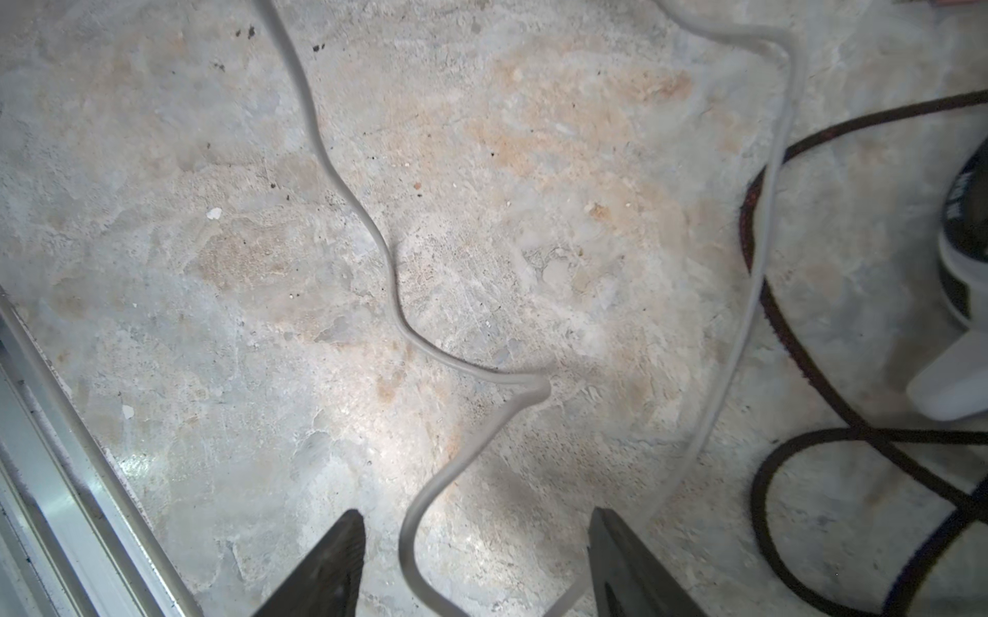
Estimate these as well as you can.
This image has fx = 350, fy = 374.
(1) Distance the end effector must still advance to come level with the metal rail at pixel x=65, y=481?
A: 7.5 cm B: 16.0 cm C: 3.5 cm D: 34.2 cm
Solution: A
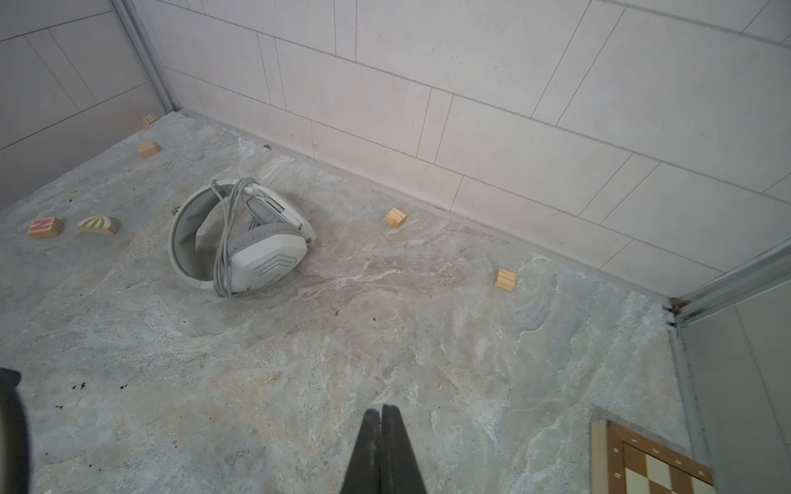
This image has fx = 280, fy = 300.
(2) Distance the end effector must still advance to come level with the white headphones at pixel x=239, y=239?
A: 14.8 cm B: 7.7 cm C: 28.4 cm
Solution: C
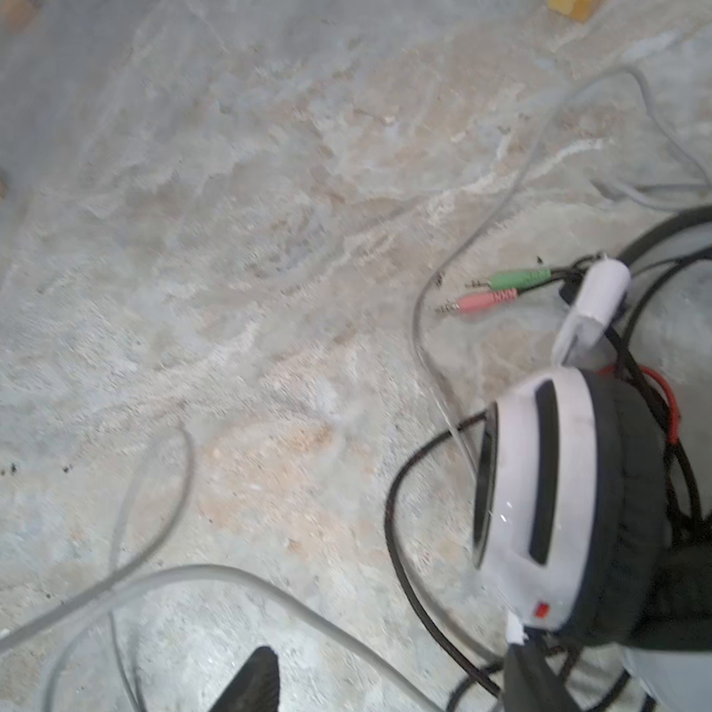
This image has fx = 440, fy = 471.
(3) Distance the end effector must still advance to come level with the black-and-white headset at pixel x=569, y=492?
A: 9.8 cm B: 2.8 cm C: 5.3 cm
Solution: C
